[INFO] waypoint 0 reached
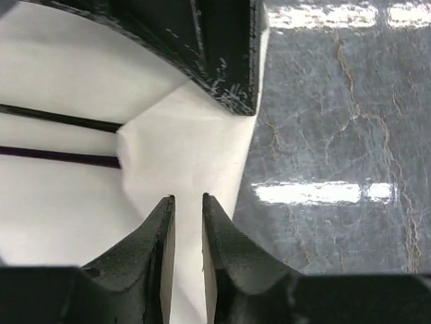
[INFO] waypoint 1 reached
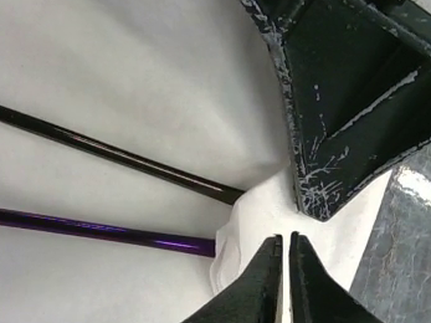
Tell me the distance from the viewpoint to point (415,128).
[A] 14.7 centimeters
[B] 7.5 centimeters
[A]
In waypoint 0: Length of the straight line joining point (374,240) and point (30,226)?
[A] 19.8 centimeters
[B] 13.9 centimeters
[A]
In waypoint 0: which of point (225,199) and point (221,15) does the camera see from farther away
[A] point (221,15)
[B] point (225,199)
[B]
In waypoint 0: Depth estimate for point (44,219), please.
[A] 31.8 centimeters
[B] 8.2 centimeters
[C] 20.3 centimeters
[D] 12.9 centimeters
[C]
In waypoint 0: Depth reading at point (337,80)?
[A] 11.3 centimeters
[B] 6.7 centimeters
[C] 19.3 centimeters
[C]
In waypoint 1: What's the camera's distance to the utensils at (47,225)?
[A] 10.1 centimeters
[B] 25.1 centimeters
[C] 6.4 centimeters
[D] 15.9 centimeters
[D]
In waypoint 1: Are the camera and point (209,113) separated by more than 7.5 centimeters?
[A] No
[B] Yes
[B]
